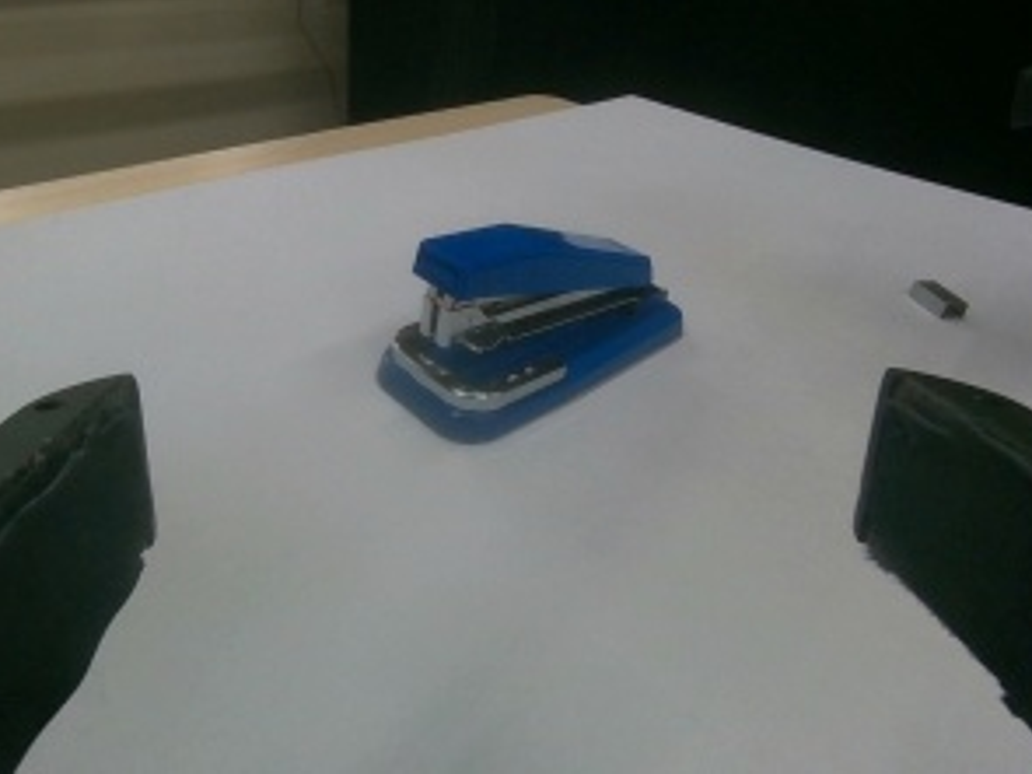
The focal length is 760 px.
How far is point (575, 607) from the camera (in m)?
0.205
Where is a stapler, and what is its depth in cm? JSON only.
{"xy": [547, 309], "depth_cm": 28.6}
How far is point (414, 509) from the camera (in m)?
0.231
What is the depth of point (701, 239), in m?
0.424
